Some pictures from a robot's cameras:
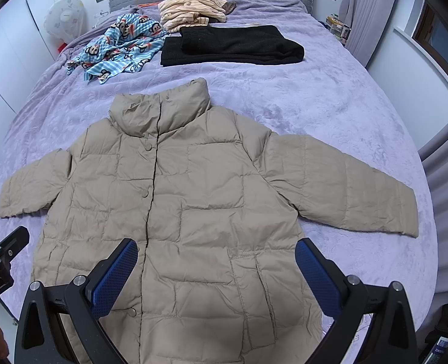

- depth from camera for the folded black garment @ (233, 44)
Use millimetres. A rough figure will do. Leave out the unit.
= 523
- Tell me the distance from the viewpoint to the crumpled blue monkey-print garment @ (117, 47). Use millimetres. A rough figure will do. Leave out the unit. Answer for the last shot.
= 504
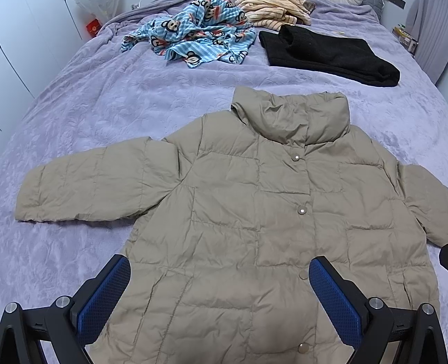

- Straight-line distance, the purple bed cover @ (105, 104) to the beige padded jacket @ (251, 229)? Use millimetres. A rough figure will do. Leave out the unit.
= 495
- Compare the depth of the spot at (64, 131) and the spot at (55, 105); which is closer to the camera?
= spot at (64, 131)
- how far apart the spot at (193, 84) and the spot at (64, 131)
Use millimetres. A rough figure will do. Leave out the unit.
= 365
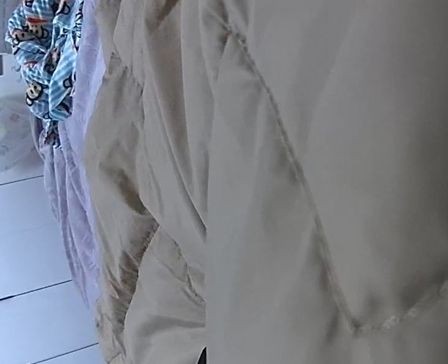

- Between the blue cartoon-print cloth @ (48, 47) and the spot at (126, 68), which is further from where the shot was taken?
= blue cartoon-print cloth @ (48, 47)
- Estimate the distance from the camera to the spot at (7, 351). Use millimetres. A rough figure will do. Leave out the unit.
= 1476
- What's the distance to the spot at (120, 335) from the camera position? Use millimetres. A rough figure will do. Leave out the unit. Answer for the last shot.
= 234
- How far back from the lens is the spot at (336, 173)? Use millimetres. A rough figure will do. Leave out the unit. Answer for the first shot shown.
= 313
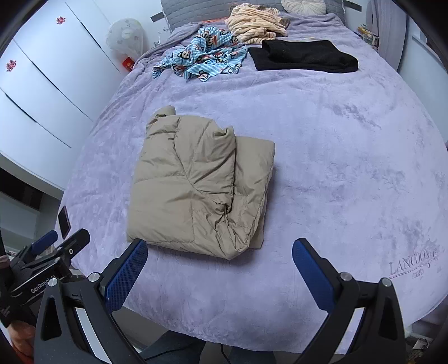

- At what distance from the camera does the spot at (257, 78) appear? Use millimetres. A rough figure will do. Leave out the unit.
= 502
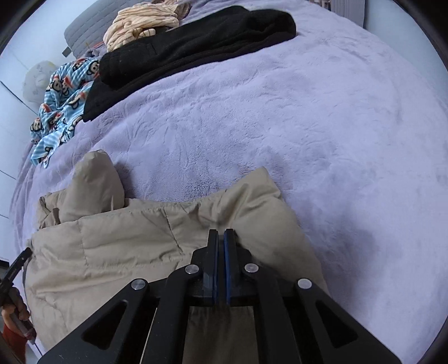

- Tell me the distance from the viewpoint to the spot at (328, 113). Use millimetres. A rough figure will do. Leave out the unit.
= 156
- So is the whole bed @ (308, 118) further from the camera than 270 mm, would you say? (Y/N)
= N
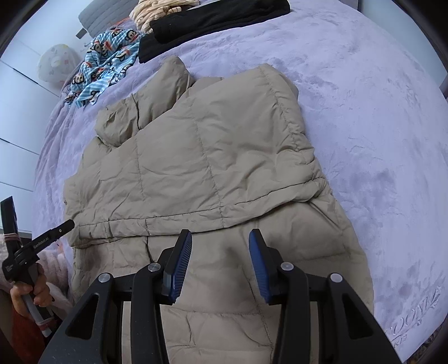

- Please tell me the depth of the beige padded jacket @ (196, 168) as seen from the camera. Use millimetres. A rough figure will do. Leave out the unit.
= 186
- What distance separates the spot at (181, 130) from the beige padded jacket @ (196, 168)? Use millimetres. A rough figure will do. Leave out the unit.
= 54
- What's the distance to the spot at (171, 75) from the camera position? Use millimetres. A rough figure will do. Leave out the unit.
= 222
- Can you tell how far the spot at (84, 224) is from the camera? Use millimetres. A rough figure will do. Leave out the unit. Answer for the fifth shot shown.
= 118
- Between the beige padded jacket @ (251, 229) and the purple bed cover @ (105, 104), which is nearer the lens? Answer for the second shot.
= beige padded jacket
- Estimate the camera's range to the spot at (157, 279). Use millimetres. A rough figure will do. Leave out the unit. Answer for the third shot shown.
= 160
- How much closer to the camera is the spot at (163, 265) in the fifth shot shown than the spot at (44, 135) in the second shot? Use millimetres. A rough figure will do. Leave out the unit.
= 327
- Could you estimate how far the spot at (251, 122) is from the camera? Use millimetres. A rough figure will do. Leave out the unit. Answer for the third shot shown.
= 75
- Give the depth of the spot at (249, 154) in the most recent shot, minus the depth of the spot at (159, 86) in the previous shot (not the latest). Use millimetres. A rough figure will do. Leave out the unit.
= -68
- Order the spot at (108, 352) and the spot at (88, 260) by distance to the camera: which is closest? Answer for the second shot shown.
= spot at (108, 352)
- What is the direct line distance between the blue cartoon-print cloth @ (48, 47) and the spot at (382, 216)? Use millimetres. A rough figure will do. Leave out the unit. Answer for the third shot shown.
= 920
